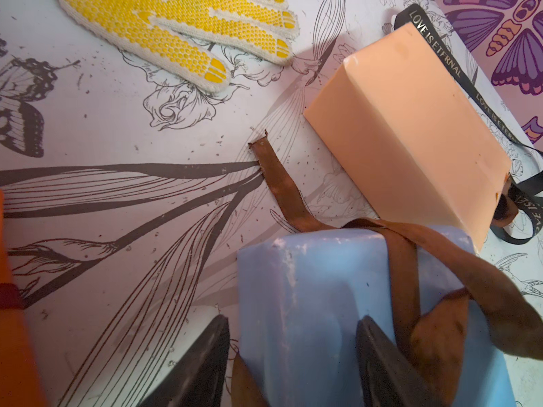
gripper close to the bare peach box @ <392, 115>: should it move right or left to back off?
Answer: Left
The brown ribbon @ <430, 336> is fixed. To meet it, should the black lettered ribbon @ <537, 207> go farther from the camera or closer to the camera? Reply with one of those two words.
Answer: Closer
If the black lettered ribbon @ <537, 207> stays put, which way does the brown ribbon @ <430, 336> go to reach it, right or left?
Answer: Right
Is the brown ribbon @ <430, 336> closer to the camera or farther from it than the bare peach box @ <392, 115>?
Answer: Closer
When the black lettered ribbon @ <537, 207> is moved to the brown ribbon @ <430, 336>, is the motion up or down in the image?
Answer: Down
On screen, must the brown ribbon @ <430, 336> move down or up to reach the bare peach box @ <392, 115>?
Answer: Up
